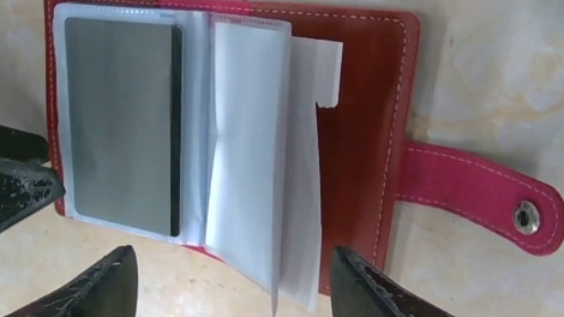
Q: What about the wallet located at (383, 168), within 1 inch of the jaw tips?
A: Nope.
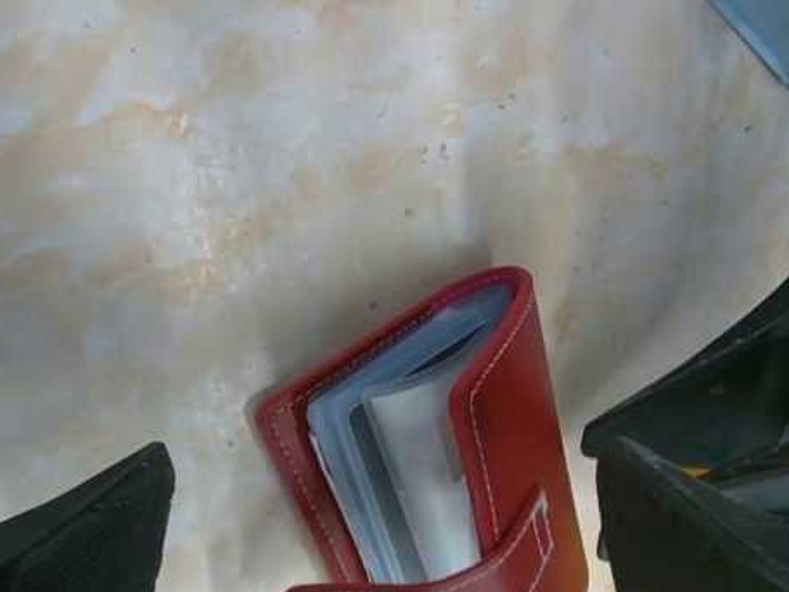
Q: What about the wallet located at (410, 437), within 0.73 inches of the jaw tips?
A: Nope.
